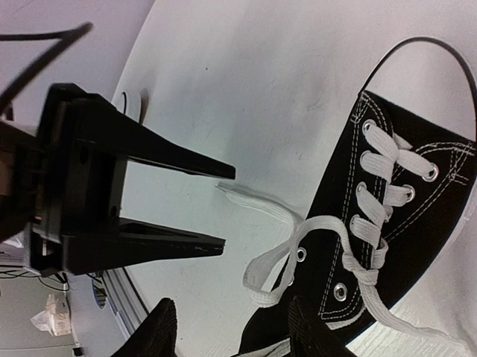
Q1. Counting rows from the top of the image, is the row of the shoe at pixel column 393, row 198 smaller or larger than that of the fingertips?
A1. Smaller

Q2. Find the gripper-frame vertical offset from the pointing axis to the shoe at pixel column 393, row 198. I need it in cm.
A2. 3.3 cm up

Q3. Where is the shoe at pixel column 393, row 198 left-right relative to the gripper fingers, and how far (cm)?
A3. 7.3 cm to the right

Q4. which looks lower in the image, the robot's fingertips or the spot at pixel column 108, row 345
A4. The spot at pixel column 108, row 345

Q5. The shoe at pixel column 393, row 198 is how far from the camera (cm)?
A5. Approx. 10.5 cm

